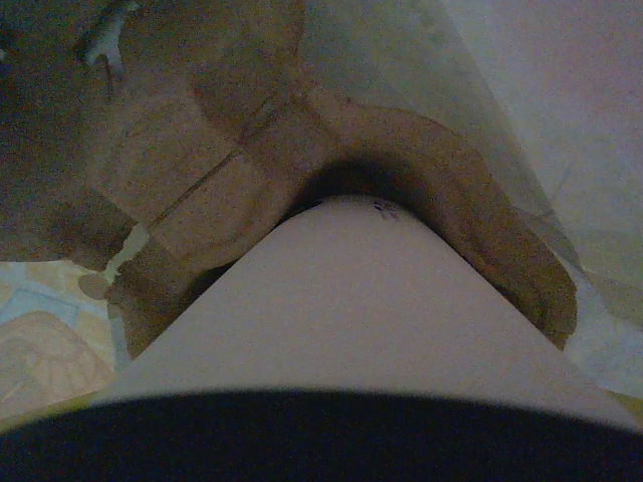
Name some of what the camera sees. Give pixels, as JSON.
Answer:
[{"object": "brown pulp carrier", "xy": [472, 215]}, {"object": "takeout coffee", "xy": [352, 302]}]

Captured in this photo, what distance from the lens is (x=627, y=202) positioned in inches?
5.62

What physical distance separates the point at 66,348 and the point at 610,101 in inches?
8.19

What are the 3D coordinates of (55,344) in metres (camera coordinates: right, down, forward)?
(-0.100, 0.038, 0.144)

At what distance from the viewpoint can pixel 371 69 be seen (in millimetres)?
113

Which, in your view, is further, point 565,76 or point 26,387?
point 26,387

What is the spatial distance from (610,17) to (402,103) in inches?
2.55

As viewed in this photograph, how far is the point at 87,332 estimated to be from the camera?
0.142 metres

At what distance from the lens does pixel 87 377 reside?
0.496 ft

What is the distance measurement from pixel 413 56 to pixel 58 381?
0.173 metres

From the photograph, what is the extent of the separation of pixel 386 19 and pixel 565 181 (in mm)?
83

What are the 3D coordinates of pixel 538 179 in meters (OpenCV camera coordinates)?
(0.074, -0.022, 0.135)

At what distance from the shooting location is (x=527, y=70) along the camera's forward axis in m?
0.118

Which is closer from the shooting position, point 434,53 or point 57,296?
point 434,53

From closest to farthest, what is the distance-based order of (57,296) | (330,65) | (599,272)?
(330,65) < (57,296) < (599,272)

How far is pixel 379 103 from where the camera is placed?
4.63 inches

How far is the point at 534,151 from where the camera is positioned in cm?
13.0

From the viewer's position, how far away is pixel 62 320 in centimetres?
13.9
